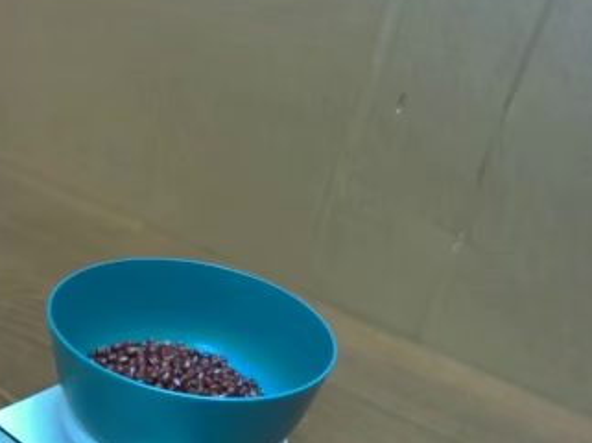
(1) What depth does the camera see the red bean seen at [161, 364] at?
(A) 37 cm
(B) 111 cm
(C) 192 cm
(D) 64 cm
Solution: A
